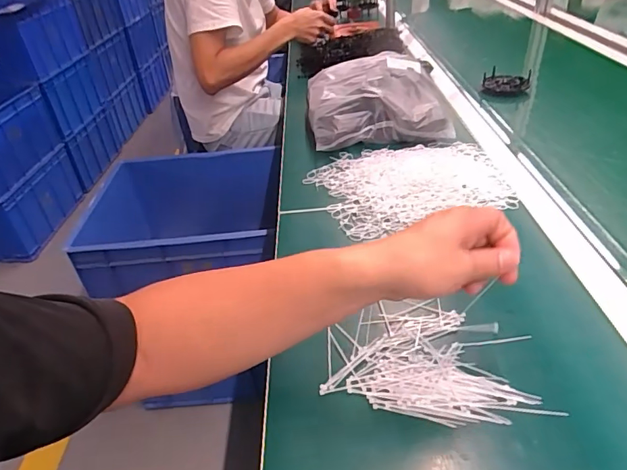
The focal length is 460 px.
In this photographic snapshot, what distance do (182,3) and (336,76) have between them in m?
0.510

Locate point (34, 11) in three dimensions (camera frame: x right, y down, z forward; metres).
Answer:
(-1.081, -0.868, 1.764)

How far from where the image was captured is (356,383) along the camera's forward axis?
0.428 m

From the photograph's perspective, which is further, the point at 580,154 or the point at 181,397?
the point at 181,397

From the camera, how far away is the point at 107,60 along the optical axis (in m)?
2.462

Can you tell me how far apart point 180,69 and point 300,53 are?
0.341 meters

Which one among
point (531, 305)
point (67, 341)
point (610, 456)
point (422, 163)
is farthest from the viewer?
point (422, 163)

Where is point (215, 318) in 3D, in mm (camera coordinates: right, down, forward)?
(-81, 69, 378)

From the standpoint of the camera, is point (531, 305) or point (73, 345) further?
point (531, 305)

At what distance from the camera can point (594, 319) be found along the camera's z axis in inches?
19.10

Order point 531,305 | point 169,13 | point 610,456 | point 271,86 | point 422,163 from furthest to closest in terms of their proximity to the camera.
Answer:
point 271,86 > point 169,13 > point 422,163 > point 531,305 > point 610,456

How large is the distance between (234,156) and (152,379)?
0.954m

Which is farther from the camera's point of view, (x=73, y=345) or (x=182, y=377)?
(x=182, y=377)

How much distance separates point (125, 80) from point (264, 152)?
181.4 centimetres

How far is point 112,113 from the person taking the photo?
2522 millimetres

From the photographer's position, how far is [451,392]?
0.413 m

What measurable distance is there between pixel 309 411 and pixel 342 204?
0.341 metres

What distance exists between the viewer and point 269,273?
0.381 meters

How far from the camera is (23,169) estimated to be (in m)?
1.727

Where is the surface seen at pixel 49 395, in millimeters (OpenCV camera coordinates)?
(-158, 96, 272)

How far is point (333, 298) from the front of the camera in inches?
14.33

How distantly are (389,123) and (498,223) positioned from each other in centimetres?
46.3

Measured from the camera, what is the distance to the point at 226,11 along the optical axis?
109.4 cm
